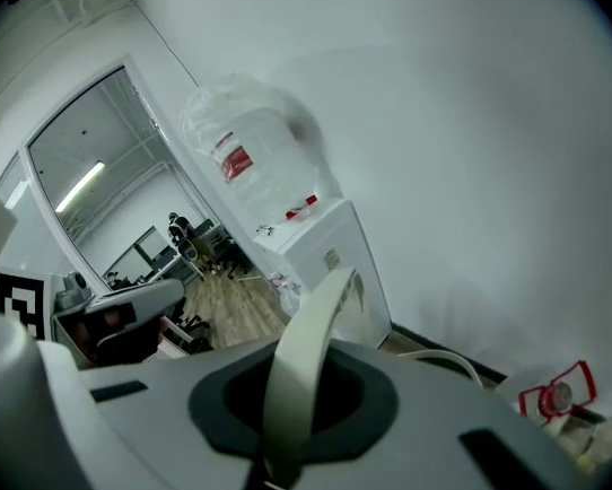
I need the actual distance from the spot at pixel <342, 244> to the spot at pixel <163, 221>, not the on-screen one. Give it in cm.
486.6 cm
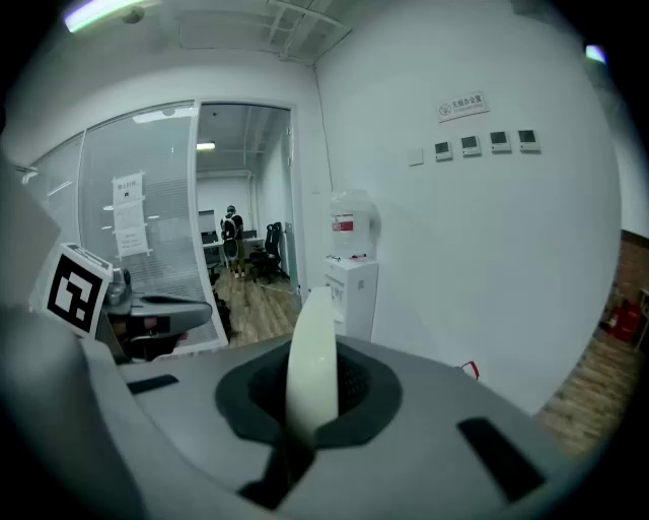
I need the actual distance from the spot at pixel <448, 229> to the spot at pixel <430, 187>, not the on-screen one. Give it in cm.
22.6 cm
